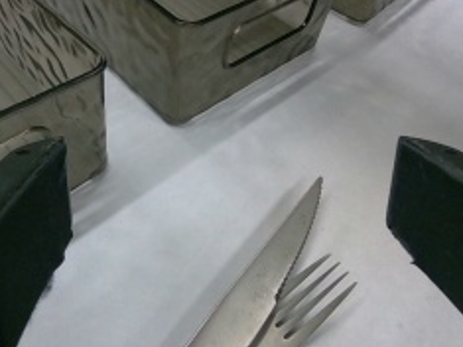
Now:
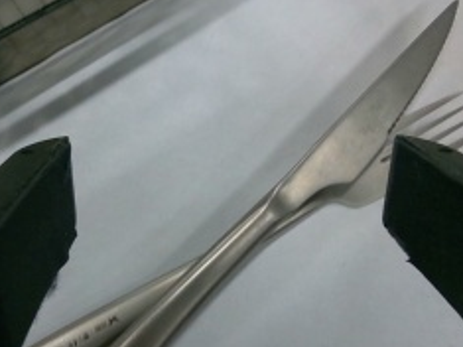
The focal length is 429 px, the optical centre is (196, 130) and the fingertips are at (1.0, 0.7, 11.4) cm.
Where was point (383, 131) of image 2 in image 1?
[270, 296]
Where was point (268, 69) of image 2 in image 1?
[172, 248]
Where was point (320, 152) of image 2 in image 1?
[212, 324]
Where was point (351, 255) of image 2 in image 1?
out of view
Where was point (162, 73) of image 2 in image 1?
[74, 259]
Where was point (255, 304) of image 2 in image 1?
out of view
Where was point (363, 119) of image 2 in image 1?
[251, 287]
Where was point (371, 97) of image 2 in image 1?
[256, 267]
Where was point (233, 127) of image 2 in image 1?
[138, 304]
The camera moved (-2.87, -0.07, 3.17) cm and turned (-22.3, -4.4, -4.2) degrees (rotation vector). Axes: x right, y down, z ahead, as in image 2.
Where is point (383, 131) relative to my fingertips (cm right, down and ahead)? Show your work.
In image 1: (270, 296)
Lens distortion: small
Without the rotation = (270, 296) rotated by (22.3, 4.4, 4.2) degrees = (293, 128)
Disparity in x = 293 - 383 = -90 px
Pixels from centre = 293 - 196 = 97 px
Depth = (focal length · move right - pixels from centre · move ahead) / disparity = (429 · (-2.87) - 97 · 3.17) / (-90) = (-1231.23 - 307.49) / (-90) = -1538.72 / (-90) = 17.1 cm
Right of the camera = (x - centre x) · depth / focal length = (383 - 196) · 17.1 / 429 = 7.5 cm
Down from the camera = (y - centre y) · depth / focal length = (131 - 130) · 17.1 / 429 = 0.0 cm
From the fingertips = (right, down, depth) - fingertips = (7.5, 0.0, 17.1) - (1.0, 0.7, 11.4) = (6.5, -0.7, 5.7) cm
Between the fingers? no
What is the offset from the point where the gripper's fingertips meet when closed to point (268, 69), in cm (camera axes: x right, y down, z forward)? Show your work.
In image 1: (172, 248)
Lens distortion: small
Without the rotation = (172, 248) rotated by (22.3, 4.4, 4.2) degrees = (203, 77)
Disparity in x = 203 - 268 = -65 px
Pixels from centre = 203 - 196 = 7 px
Depth = (focal length · move right - pixels from centre · move ahead) / disparity = (429 · (-2.87) - 7 · 3.17) / (-65) = (-1231.23 - 22.19) / (-65) = -1253.42 / (-65) = 19.3 cm
Right of the camera = (x - centre x) · depth / focal length = (268 - 196) · 19.3 / 429 = 3.2 cm
Down from the camera = (y - centre y) · depth / focal length = (69 - 130) · 19.3 / 429 = -2.7 cm
From the fingertips = (right, down, depth) - fingertips = (3.2, -2.7, 19.3) - (1.0, 0.7, 11.4) = (2.2, -3.4, 7.9) cm
Between the fingers? no
